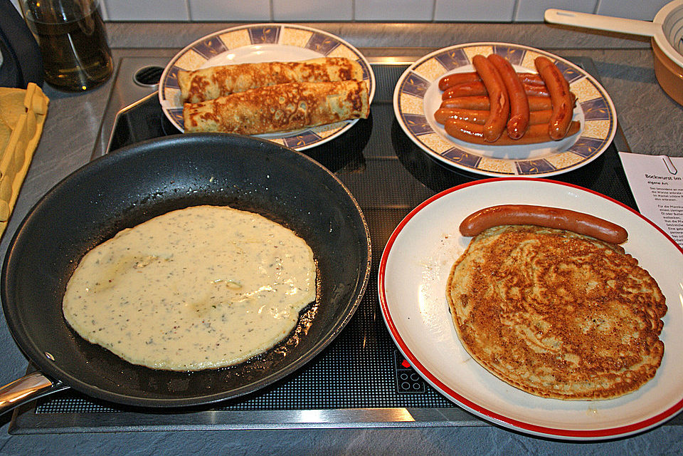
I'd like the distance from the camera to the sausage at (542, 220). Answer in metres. 0.68
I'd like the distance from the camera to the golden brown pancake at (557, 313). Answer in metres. 0.63
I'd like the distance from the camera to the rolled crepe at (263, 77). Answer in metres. 0.81
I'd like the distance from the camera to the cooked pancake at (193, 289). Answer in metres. 0.65
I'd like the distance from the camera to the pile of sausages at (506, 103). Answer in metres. 0.78
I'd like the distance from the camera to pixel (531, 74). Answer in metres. 0.83
